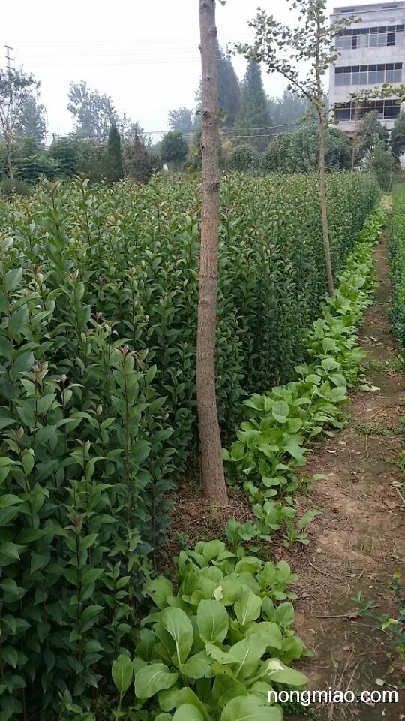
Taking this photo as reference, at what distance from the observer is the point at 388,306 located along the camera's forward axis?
8.69 meters

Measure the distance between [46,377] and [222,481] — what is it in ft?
5.98

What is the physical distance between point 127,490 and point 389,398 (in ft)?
12.6

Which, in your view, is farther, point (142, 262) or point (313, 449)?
point (313, 449)

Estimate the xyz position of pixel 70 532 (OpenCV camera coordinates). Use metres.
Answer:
(-0.48, 0.63, 2.02)

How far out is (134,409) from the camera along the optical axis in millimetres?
2264

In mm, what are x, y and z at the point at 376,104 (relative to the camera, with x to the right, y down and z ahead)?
(15505, -22708, 49062)

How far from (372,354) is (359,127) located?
34679 millimetres

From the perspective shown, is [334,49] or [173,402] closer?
[173,402]

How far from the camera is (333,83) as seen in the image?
53.2 meters

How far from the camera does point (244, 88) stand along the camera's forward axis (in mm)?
72500

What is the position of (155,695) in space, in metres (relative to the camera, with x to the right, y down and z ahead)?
(-0.20, 1.41, 2.33)

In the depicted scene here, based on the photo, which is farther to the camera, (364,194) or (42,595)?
(364,194)

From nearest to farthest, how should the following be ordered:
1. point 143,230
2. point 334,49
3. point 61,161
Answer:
point 143,230 < point 334,49 < point 61,161

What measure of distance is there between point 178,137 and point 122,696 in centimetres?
3529

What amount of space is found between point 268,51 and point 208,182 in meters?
4.97

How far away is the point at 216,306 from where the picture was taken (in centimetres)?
357

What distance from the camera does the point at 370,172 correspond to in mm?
26953

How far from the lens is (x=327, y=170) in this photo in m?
24.6

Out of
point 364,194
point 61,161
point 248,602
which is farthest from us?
point 61,161

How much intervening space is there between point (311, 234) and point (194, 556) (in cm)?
486

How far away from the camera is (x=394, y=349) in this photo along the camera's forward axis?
6859mm

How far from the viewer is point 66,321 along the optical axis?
9.35 feet
